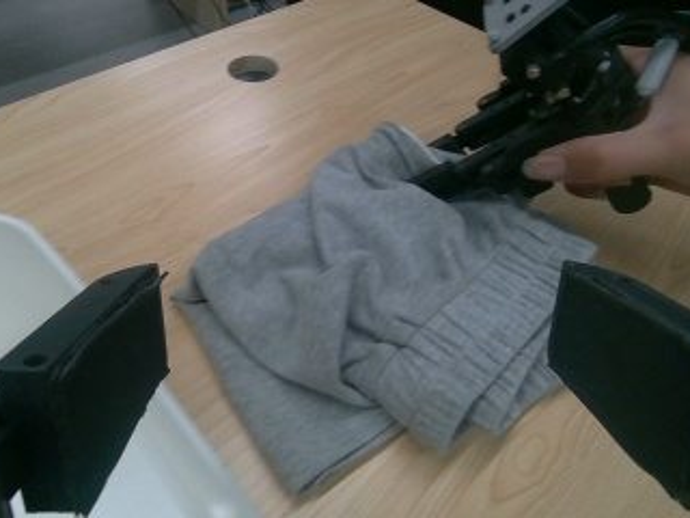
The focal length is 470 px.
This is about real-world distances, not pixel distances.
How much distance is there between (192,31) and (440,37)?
55.48 inches

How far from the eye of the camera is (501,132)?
0.988ft

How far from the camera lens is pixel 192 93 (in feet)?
1.363

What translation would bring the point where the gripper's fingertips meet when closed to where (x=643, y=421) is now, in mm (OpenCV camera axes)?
(45, 18, -38)

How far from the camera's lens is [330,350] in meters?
0.225

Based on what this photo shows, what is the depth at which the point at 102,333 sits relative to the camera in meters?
0.068

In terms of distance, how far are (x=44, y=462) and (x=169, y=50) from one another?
1.588 ft

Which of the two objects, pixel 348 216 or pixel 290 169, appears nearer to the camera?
pixel 348 216

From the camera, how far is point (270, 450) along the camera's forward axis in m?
0.221

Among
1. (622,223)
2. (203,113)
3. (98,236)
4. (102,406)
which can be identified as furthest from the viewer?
(203,113)

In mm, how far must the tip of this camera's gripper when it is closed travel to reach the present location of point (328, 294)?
122

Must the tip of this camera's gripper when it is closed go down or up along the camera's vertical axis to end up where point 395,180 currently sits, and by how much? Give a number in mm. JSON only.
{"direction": "up", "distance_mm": 59}

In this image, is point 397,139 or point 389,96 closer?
point 397,139

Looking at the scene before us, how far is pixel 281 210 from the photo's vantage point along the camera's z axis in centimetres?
28.5

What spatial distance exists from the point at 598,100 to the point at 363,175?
0.437ft

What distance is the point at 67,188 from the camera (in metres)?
0.330

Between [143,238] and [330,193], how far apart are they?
0.437 ft

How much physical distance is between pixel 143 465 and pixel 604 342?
218mm

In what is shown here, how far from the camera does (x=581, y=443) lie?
0.831 ft

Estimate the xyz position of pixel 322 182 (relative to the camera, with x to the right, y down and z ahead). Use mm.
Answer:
(-15, -48, 294)

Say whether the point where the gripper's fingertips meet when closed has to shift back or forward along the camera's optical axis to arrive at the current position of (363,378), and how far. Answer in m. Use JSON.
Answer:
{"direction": "forward", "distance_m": 0.118}

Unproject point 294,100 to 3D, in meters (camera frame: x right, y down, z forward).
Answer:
(-0.047, -0.144, 0.422)

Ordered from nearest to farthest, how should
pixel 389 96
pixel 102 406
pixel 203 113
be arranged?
pixel 102 406
pixel 203 113
pixel 389 96

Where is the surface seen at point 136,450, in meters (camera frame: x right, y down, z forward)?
(-0.104, 0.096, 0.226)

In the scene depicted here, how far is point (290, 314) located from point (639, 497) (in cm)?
19.6

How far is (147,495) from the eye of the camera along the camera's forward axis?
0.215 m

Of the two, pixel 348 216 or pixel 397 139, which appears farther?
pixel 397 139
